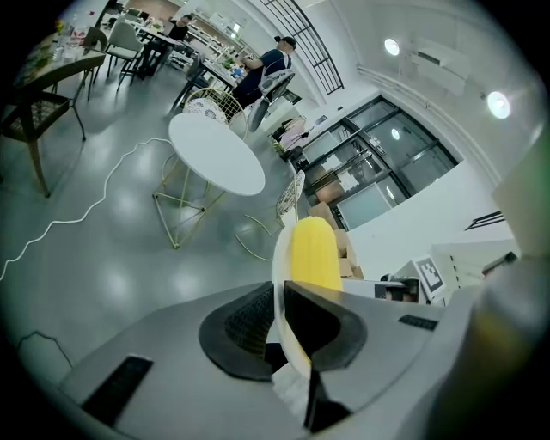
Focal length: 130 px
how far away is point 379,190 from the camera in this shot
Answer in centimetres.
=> Around 290.3 centimetres.
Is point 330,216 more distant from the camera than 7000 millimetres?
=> No.
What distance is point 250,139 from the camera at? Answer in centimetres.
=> Around 300.3 centimetres.
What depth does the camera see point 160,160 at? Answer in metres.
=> Around 0.849 metres.
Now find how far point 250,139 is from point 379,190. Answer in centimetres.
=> Around 364.5 centimetres.
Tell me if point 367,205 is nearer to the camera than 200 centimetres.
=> No.
